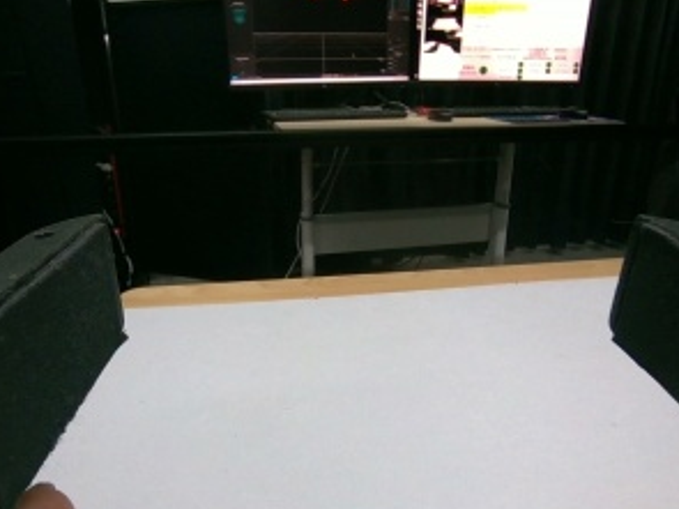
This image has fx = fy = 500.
How do the surface at column 588, row 314 and the surface at column 638, row 473 compare, which is closer to the camera? Answer: That would be the surface at column 638, row 473.
Between the surface at column 268, row 342 and the surface at column 604, row 67, which is further from where the shot was taken? Answer: The surface at column 604, row 67, I'd say.
Is the distance from the camera to the surface at column 590, row 507 smaller than the distance from the camera to the surface at column 224, row 157? (yes/no) Answer: yes
What's the z-distance of the surface at column 390, row 166 from the camera? Answer: Close to 231.5 cm.
How much distance lies between the surface at column 604, row 67 and the surface at column 268, row 342, point to point? Answer: About 242.7 cm apart.
Please determine how far apart the surface at column 588, row 314 and the surface at column 390, row 166 are. Answer: Close to 191.6 cm.
